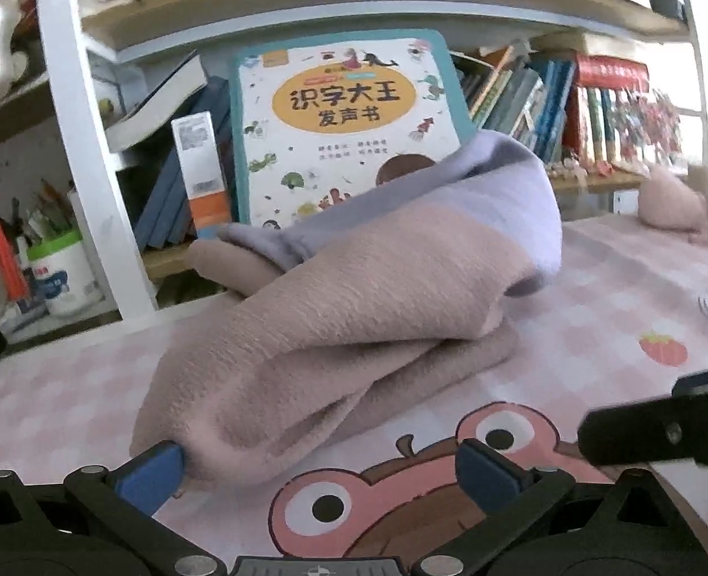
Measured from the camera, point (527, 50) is 63.0 centimetres away.
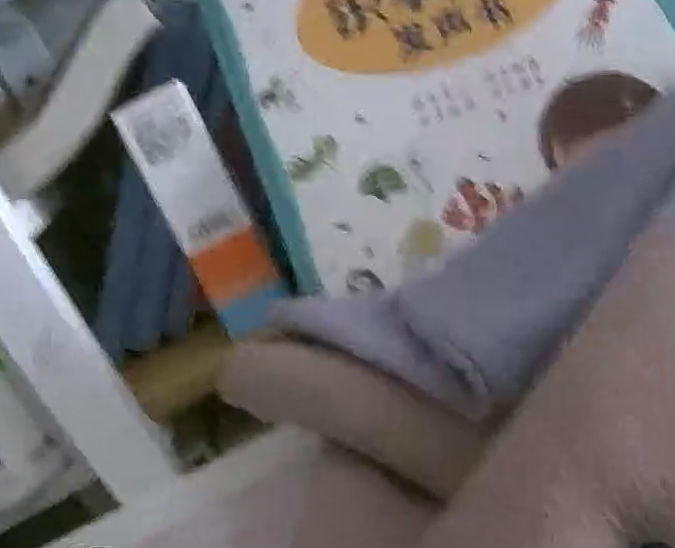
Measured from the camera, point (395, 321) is 28.8 centimetres away.
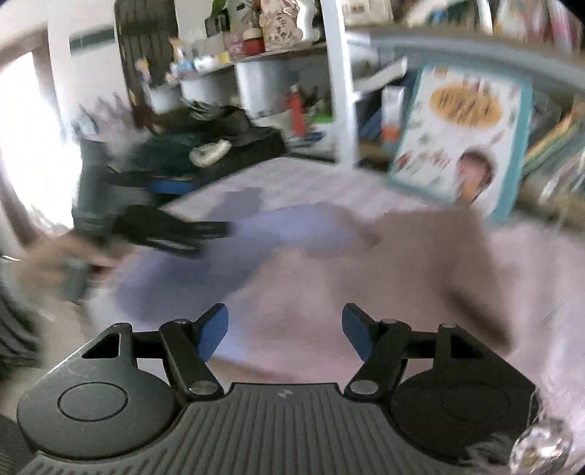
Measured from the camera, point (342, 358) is 21.2 centimetres away.
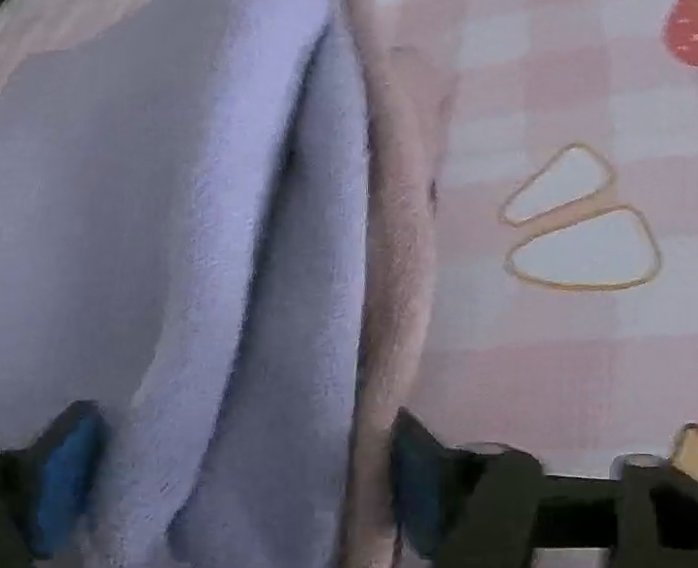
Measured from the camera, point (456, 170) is 21.2 centimetres away.
